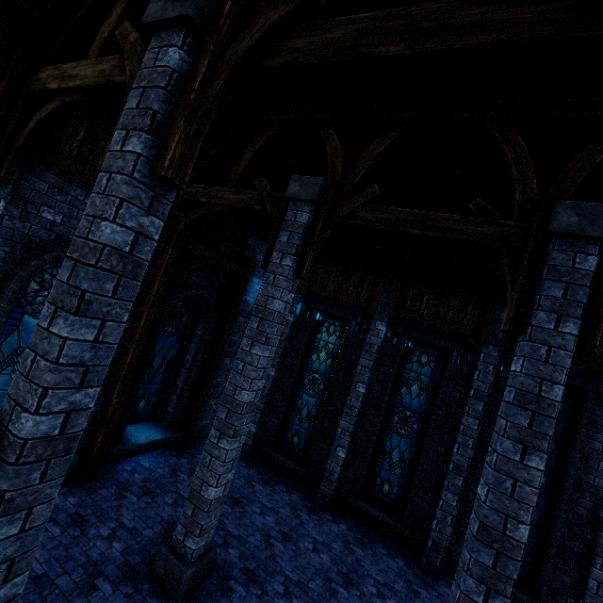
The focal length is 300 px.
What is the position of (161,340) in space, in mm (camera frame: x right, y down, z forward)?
(-3879, 1084, 8359)

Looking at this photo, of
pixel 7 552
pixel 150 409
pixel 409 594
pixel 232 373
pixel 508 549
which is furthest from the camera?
pixel 150 409

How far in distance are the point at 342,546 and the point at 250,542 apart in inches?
93.2

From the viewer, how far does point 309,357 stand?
10.3 metres

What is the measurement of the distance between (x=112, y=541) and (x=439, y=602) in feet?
22.4

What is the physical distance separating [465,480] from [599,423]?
3320 mm

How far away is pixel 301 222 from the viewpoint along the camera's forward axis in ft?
17.5

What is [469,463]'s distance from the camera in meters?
7.58

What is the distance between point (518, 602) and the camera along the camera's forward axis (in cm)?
678

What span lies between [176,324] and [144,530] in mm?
4761

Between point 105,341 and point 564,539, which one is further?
point 564,539

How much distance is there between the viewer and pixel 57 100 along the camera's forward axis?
4055 millimetres

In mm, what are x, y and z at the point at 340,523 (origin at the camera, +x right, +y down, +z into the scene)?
(1058, 6002, 8156)

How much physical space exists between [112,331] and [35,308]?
438cm

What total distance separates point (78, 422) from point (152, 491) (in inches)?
223

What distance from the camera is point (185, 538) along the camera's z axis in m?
4.94

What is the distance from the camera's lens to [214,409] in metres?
10.6

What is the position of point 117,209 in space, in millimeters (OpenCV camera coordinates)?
(-1538, -767, 2518)

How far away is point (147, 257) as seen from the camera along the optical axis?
2836mm

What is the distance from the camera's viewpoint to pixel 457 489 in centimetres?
757

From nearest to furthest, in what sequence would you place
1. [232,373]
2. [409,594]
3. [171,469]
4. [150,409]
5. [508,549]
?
[508,549]
[232,373]
[409,594]
[171,469]
[150,409]

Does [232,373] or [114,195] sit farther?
[232,373]
